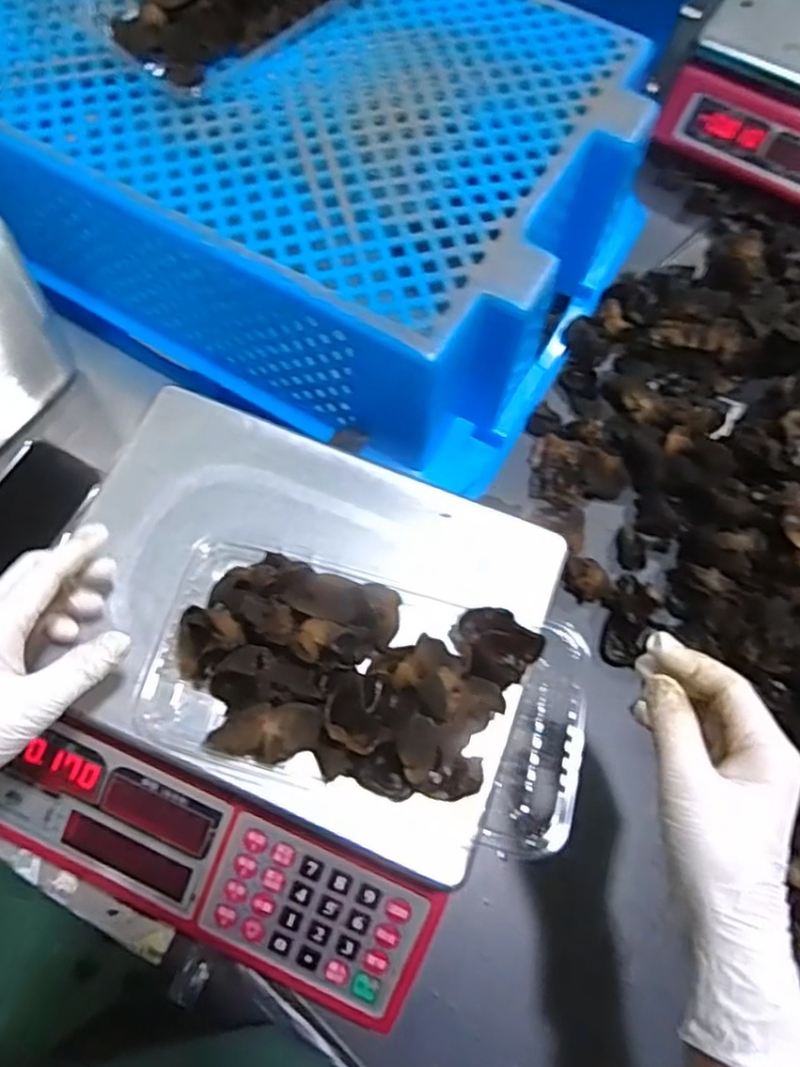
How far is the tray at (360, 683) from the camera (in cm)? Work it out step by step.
Endpoints: (172, 622), (583, 756)
Actual span ≈ 23.9 cm
Span in the image = sqrt((583 - 172)^2 + (756 - 622)^2) = 432 px
Focal length ≈ 700 px
Distance from the camera = focal length * actual span / span in the image = 700 * 23.9 / 432 = 38.7 cm
